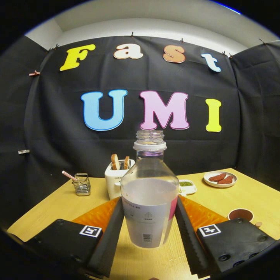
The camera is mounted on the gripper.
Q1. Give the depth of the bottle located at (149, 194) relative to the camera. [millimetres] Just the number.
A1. 103

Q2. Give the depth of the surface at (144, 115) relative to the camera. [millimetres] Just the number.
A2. 813

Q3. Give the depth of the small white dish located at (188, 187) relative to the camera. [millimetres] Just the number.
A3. 537

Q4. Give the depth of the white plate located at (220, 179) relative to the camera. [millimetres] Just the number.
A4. 578

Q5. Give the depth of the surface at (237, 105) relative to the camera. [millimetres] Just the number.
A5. 920

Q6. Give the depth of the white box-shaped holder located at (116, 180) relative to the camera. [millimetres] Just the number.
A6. 435

